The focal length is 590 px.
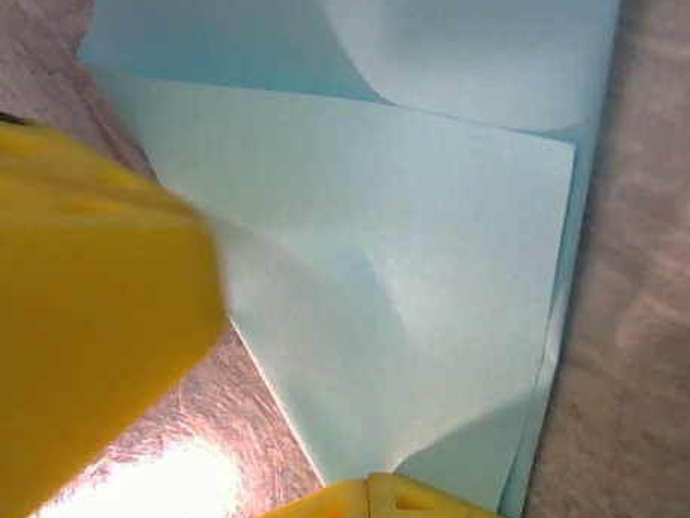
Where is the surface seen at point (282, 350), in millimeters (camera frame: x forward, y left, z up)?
(102, 11, -16)

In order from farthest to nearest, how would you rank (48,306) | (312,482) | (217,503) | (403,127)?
(217,503), (312,482), (403,127), (48,306)

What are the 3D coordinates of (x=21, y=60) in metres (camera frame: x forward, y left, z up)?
(0.148, 0.079, 0.048)

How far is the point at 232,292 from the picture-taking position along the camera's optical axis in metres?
0.11

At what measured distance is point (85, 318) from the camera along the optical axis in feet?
0.18

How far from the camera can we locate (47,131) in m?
0.08

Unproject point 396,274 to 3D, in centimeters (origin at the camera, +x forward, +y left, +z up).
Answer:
(8.1, -0.7, -0.2)

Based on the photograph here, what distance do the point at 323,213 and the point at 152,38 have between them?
0.05 metres

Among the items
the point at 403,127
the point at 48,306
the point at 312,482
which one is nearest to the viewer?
the point at 48,306

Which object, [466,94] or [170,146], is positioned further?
[170,146]

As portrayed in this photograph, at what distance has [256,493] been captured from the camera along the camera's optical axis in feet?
0.39

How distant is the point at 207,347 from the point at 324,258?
0.03 meters

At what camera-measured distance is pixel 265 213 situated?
0.10 meters

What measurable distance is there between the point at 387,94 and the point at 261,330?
4.8 cm

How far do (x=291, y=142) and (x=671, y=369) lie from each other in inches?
2.36

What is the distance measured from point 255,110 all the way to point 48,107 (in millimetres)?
75

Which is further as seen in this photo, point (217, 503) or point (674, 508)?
point (217, 503)

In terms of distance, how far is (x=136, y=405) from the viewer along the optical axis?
6.3 cm

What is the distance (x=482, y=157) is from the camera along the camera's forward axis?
0.07 metres

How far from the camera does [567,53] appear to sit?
0.198 feet

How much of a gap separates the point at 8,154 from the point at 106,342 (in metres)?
0.03

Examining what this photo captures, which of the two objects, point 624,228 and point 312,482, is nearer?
point 624,228

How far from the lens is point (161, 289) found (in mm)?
63
